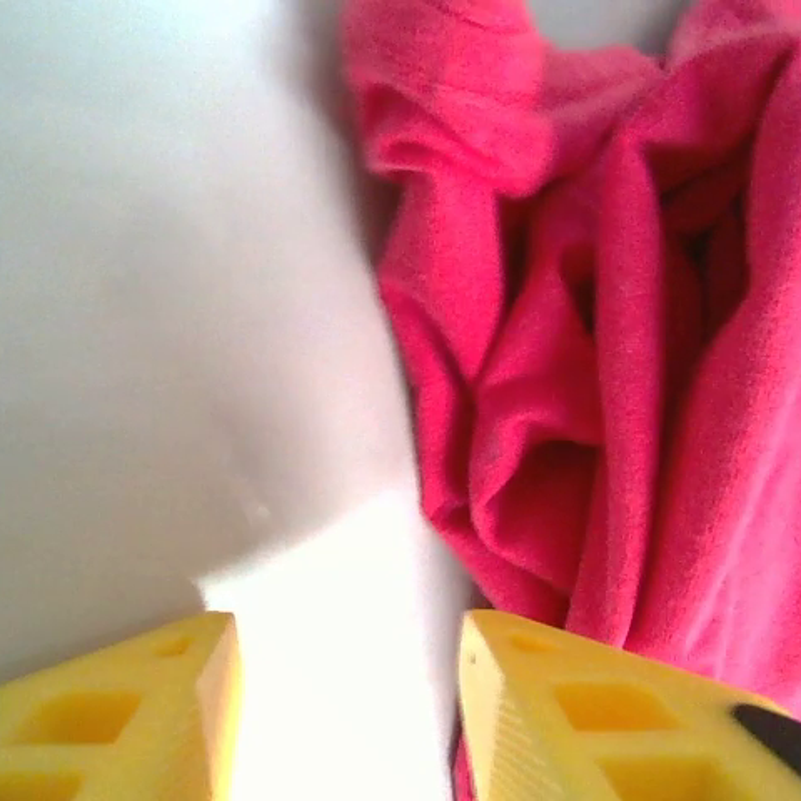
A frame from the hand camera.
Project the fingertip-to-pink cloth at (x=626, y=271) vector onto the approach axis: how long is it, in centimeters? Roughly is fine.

2cm

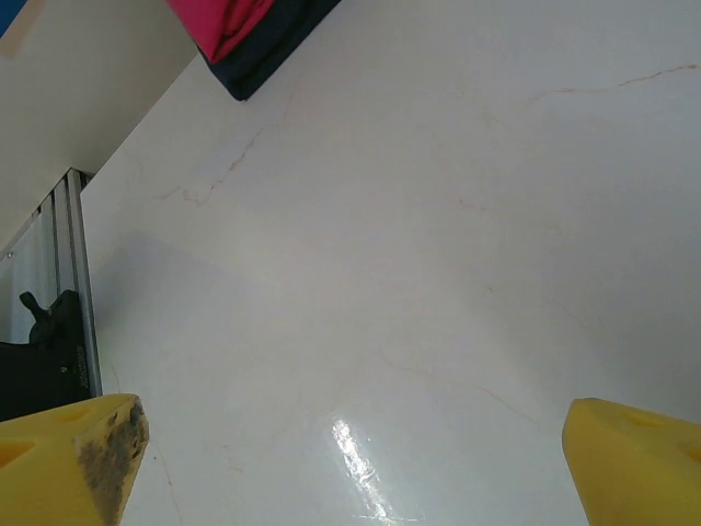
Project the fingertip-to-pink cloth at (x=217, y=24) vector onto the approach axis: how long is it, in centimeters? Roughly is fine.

31cm

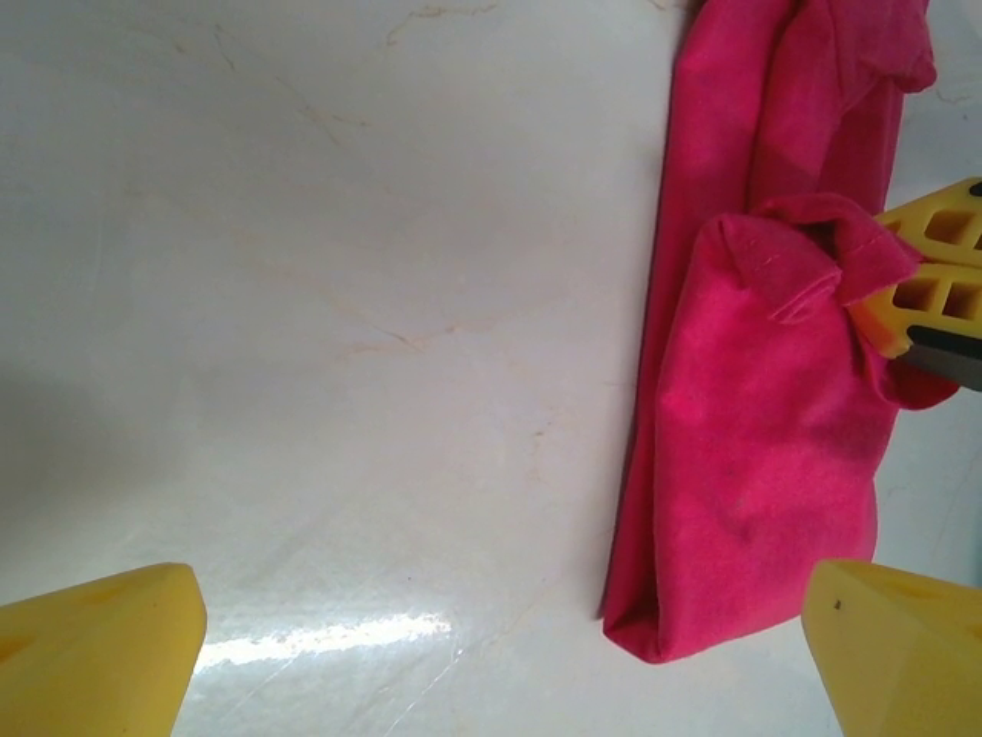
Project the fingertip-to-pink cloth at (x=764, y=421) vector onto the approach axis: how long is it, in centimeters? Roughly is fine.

10cm

